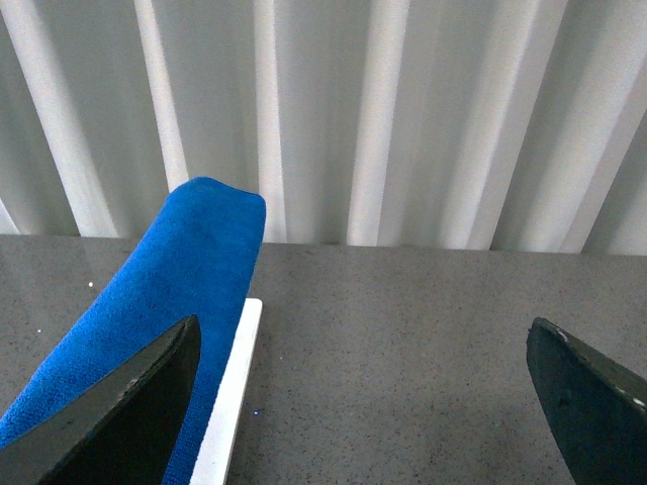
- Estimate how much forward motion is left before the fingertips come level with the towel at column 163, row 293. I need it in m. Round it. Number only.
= 0.16
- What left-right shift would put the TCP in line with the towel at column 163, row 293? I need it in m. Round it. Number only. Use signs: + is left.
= 0.13
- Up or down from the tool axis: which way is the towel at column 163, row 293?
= down
